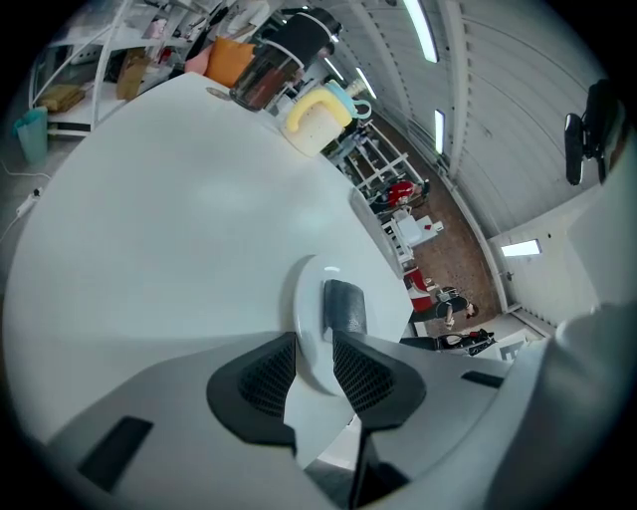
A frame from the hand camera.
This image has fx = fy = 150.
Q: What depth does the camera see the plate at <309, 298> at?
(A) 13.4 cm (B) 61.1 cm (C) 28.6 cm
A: A
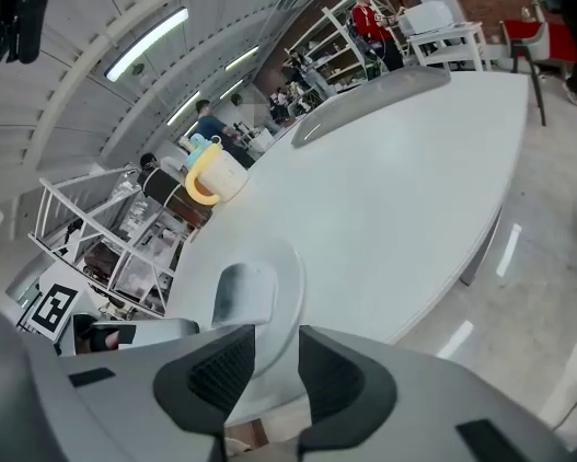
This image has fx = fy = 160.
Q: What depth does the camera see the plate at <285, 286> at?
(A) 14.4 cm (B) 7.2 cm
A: A
